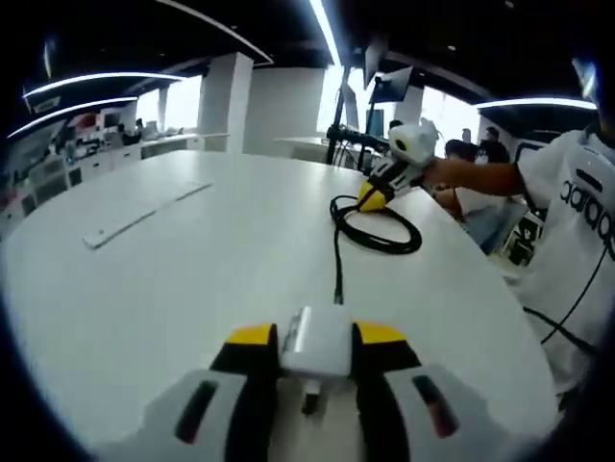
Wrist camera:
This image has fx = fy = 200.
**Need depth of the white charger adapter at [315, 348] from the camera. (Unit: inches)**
3.3 inches from the camera.

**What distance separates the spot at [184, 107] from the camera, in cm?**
About 388.8 centimeters from the camera.

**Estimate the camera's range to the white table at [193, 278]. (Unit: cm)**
Close to 16.0 centimeters.

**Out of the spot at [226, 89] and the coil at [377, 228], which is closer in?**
The coil at [377, 228], I think.

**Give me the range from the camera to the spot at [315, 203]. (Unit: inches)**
Close to 14.4 inches.

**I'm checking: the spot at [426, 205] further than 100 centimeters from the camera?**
Nope.

